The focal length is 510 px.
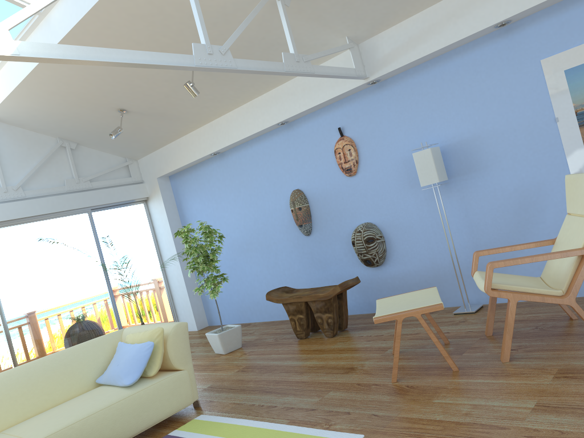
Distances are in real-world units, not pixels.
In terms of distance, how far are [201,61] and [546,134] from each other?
266 centimetres

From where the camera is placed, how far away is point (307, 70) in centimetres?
398

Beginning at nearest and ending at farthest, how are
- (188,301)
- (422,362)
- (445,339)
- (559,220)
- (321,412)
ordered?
(321,412) < (422,362) < (445,339) < (559,220) < (188,301)

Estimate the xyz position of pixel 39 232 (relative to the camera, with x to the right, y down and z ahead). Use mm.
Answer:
(-3064, 162, 6127)

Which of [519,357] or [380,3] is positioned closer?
[519,357]

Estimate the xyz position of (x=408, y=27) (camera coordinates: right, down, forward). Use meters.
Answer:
(0.99, -1.62, 4.27)

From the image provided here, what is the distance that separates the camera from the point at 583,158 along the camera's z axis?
12.4 feet

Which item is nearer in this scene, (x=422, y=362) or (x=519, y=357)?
(x=519, y=357)

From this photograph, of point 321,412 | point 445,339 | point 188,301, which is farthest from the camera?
point 188,301

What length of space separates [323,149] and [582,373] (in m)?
3.31

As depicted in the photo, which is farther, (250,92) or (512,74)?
(250,92)

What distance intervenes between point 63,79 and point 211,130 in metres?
1.70

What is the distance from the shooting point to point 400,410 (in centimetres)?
278

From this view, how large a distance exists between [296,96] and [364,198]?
1.26m

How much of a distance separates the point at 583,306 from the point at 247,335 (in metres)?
3.50

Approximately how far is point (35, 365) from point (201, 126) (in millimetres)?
3459

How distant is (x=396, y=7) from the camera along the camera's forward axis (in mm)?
4128

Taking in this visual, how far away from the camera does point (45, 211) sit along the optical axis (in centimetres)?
616

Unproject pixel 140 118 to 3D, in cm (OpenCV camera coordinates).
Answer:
(-180, -119, 600)

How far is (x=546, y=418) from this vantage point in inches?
90.6

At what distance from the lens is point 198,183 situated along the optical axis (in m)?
6.78

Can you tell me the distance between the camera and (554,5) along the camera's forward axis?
3.72 metres

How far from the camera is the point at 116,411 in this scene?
3219 mm
